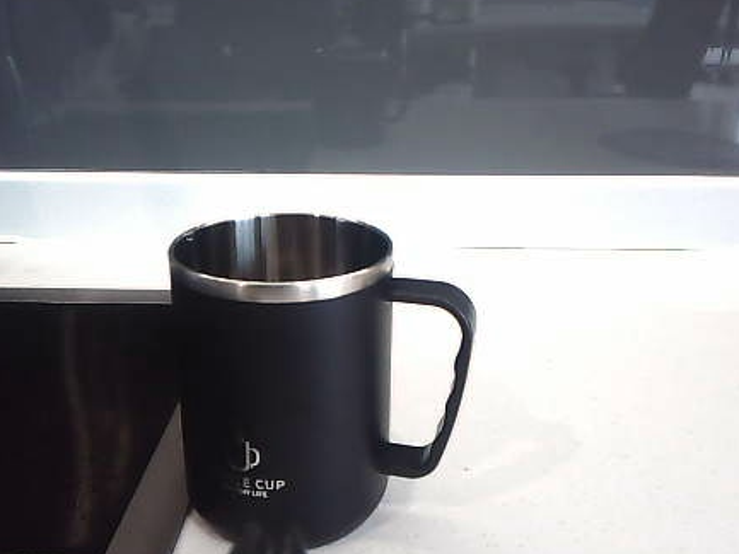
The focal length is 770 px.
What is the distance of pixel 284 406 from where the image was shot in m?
0.260

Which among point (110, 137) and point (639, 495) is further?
point (110, 137)

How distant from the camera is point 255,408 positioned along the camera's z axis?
0.260m

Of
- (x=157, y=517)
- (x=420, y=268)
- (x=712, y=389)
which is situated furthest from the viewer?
(x=420, y=268)

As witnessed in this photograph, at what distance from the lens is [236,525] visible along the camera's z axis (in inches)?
11.12

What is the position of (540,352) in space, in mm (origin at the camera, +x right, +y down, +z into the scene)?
(98, 43, 451)

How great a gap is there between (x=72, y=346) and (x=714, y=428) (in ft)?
1.243

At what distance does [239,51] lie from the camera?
59.7 cm

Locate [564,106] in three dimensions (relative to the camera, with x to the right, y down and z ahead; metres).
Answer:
(0.154, -0.135, 0.617)

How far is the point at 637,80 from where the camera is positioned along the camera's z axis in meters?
0.610

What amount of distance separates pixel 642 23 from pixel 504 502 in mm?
425

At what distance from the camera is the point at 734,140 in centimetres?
62.8

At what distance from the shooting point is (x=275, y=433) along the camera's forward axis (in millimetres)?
263

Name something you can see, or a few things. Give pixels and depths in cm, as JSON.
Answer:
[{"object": "mug", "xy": [282, 382], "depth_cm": 25.6}]

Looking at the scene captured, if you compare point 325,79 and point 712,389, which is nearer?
point 712,389

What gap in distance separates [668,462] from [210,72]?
1.423ft

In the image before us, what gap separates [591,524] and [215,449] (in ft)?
0.489

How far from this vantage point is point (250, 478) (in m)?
0.271
